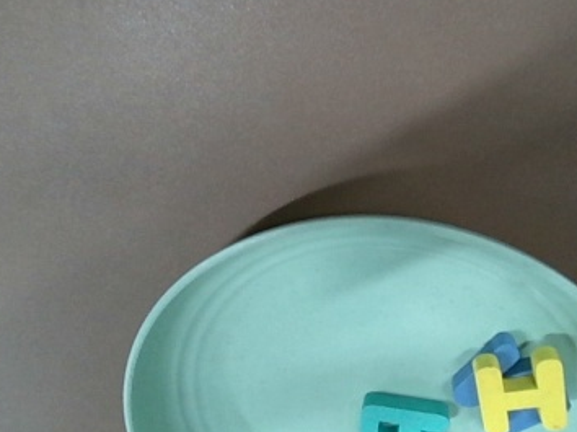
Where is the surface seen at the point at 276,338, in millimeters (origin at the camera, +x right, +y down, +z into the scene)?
(-4, 47, 243)

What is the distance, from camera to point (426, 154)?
0.202 meters

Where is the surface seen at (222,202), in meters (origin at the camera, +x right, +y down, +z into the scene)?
(-0.023, -0.004, 0.229)

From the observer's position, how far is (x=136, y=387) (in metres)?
0.241

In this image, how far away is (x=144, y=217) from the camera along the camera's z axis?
24.0 centimetres

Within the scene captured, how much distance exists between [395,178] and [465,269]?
3.9 cm

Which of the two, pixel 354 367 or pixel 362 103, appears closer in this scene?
pixel 362 103

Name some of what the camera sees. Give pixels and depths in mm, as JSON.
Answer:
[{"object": "blue letter", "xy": [465, 387], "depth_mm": 222}, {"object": "teal letter", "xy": [401, 427], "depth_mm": 236}, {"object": "mint green plate", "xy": [276, 372], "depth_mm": 251}]

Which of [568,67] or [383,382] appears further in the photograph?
[383,382]

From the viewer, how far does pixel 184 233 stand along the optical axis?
238mm

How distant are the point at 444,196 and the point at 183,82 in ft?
0.307

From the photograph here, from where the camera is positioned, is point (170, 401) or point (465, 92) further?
point (170, 401)

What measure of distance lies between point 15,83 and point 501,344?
19.1cm

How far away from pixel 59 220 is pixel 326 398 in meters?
0.125

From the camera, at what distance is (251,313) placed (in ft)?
0.788

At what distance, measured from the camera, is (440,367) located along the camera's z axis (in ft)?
0.755

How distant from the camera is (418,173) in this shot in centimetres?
20.6

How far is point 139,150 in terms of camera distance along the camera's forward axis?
0.228 meters
